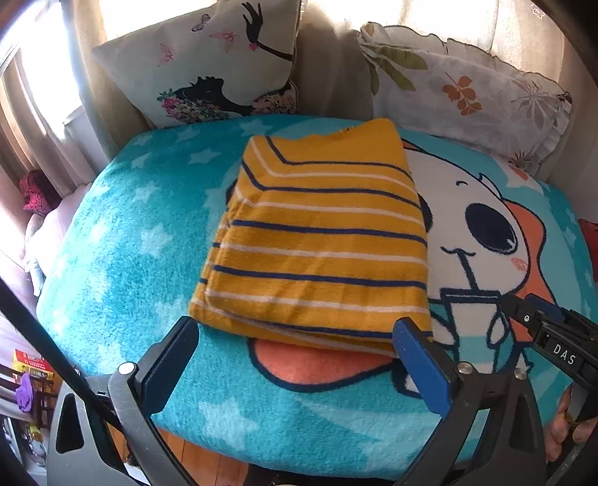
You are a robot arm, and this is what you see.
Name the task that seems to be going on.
Folding a cloth or garment

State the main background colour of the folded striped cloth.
Mustard yellow

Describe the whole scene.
A folded striped cloth lies on a turquoise surface decorated with stars and a cartoon character. Two patterned pillows rest at the back in front of light curtains. Gripper jaws reach in from the bottom of the view, and part of a person's hand shows at the lower right.

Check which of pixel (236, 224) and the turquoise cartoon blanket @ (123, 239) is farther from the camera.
the turquoise cartoon blanket @ (123, 239)

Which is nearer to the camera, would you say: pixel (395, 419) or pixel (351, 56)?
pixel (395, 419)

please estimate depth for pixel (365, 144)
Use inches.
~9.7 inches

